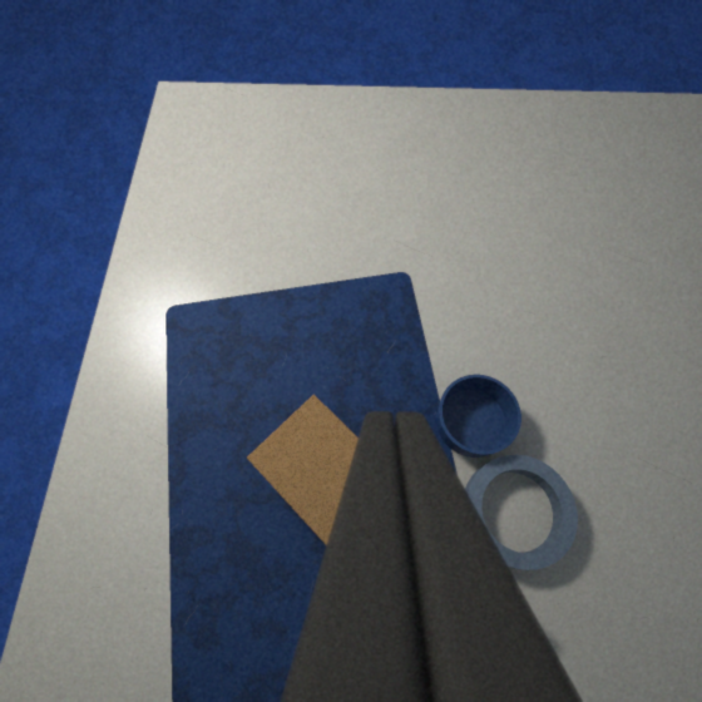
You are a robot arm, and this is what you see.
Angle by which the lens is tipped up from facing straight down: 22 degrees
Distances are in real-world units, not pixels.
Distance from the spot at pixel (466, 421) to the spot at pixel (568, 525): 5.3 inches
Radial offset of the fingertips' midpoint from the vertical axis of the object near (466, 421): 5.8 inches
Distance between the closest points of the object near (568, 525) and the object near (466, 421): 0.2 inches
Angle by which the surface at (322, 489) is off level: 0 degrees
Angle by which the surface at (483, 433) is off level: 0 degrees
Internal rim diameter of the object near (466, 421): 3.0 inches
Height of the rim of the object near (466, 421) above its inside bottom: 1.4 inches
